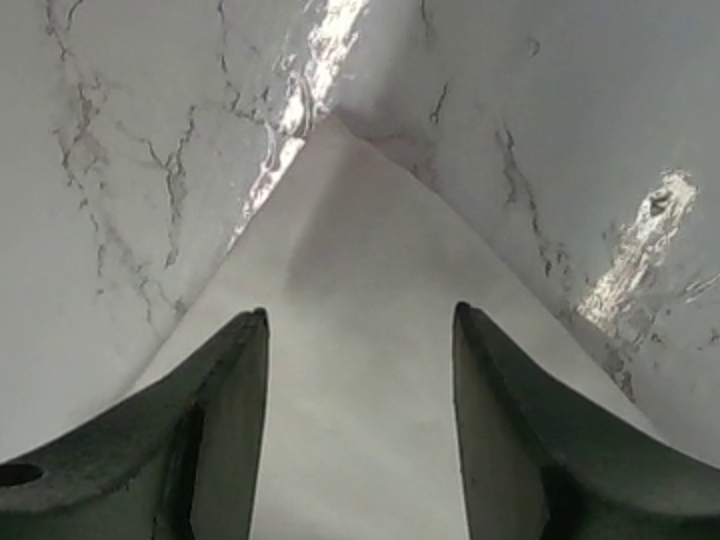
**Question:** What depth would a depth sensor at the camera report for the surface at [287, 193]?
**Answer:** 0.162 meters

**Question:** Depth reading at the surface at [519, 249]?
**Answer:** 0.158 meters

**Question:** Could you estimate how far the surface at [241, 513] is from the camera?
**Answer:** 0.118 meters

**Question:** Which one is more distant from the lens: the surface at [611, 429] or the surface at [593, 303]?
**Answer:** the surface at [593, 303]

